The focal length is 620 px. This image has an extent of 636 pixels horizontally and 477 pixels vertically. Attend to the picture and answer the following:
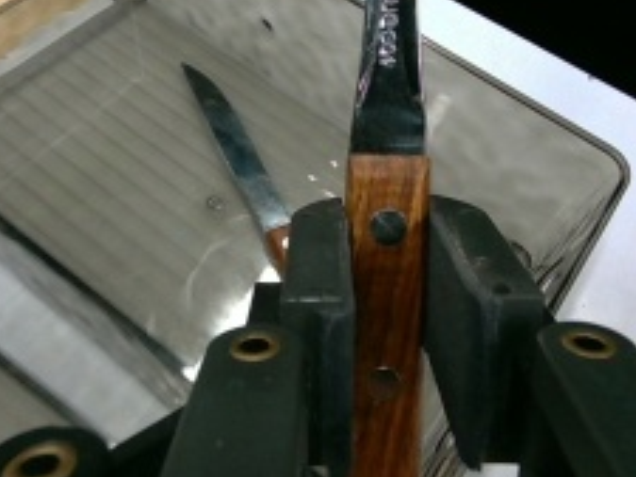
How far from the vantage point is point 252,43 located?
0.30 meters

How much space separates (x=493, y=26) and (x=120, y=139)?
22.1 centimetres

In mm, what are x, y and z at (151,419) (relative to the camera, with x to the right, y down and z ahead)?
(-60, 65, 228)

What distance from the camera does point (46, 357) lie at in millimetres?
234

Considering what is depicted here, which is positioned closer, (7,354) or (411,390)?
(411,390)

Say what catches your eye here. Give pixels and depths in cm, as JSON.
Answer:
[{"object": "knife", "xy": [238, 167], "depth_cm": 27.9}]

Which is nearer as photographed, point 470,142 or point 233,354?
point 233,354

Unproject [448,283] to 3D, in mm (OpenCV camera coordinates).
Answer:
(18, 6, 83)

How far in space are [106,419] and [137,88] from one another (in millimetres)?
157

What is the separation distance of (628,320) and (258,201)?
172 millimetres

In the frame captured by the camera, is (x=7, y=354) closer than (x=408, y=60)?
No

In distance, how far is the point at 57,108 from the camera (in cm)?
28.9

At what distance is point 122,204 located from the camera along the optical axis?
0.881 feet

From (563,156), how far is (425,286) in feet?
0.53

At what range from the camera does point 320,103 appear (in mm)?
297

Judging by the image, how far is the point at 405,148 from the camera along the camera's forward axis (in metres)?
0.09

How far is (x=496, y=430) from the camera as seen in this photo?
7.5 cm

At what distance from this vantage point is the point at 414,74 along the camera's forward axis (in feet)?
0.28
